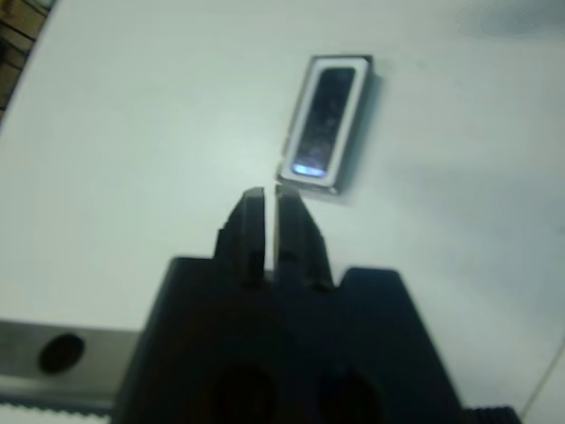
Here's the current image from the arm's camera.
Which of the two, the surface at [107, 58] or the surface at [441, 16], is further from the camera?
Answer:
the surface at [107, 58]
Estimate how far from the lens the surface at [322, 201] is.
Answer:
212 mm
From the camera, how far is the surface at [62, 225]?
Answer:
318 mm
